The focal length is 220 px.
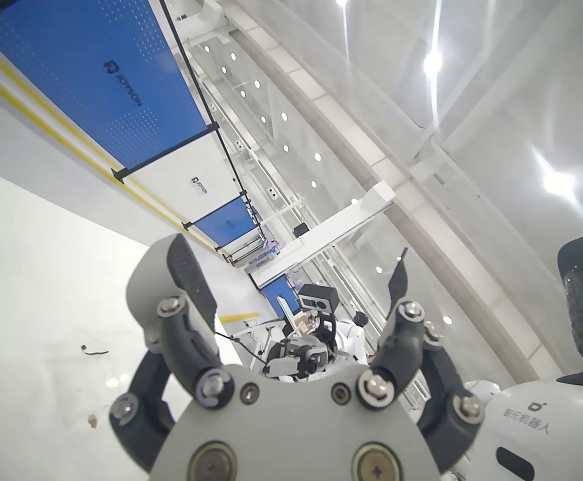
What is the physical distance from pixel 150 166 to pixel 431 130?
4336mm

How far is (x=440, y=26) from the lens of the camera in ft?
8.979

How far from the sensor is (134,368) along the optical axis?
322 millimetres

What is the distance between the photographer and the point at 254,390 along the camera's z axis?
0.061 meters

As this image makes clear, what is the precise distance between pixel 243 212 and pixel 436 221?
12.629ft

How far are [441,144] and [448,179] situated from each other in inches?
26.11

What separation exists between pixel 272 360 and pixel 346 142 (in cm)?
506.8

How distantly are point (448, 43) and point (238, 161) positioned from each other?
4744 mm

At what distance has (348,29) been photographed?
3.737 m

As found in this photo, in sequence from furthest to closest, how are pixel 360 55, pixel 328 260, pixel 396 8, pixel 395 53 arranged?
pixel 328 260
pixel 360 55
pixel 395 53
pixel 396 8

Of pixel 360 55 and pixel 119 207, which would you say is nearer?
pixel 119 207

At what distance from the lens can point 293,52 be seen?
191.62 inches

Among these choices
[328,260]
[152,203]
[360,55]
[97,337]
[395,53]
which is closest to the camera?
[97,337]

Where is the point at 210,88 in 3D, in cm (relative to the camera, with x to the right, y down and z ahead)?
(-235.7, -411.1, 572.5)

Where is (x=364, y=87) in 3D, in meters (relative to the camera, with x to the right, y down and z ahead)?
(1.330, -3.010, 4.191)

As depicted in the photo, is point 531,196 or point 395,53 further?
point 395,53

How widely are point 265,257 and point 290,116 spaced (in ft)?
12.042

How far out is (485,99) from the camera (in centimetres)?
292.2

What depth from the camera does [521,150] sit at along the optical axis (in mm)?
2903

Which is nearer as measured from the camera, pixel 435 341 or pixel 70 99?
pixel 435 341

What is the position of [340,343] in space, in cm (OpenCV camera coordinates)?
(8.1, 19.2, 40.0)

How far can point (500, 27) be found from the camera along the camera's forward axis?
2.254m

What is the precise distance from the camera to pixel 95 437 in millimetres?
212
